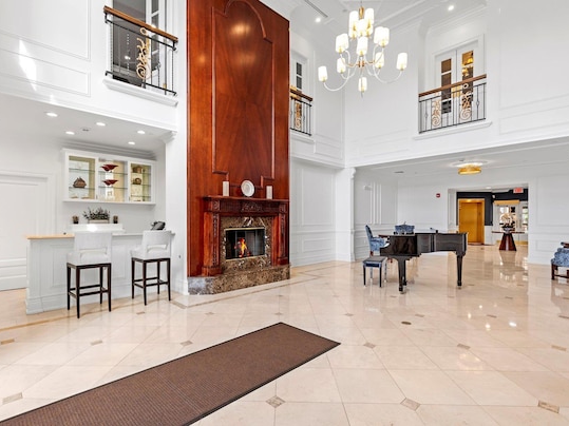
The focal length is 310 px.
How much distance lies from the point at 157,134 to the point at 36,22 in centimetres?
203

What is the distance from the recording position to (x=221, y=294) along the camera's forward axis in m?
5.12

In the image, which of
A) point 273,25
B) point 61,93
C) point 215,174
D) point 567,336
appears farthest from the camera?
point 273,25

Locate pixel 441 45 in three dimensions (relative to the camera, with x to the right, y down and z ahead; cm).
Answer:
(407, -433, 813)

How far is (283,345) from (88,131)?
4.82m

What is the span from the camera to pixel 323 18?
740 centimetres

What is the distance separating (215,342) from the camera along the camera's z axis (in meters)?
3.18

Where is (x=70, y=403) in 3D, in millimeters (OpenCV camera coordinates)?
(-1461, 1299, 2100)

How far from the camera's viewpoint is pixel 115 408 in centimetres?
205

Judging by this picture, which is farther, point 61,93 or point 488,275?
point 488,275

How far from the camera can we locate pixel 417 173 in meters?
10.4

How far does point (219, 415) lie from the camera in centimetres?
200

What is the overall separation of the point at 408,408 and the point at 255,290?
3587mm

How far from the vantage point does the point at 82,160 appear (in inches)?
236

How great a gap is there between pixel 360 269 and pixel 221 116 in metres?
4.77

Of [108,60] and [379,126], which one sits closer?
[108,60]

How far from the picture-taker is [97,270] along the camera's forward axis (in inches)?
181

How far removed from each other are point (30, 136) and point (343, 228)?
7.38 m

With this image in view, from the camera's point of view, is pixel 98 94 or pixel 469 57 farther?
pixel 469 57

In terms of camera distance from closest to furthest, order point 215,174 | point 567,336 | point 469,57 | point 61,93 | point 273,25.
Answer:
point 567,336, point 61,93, point 215,174, point 273,25, point 469,57

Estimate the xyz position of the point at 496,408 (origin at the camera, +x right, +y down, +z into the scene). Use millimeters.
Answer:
(1407, 1299, 2089)

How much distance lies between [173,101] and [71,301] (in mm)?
3403

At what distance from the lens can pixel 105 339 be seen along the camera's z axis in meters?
3.22
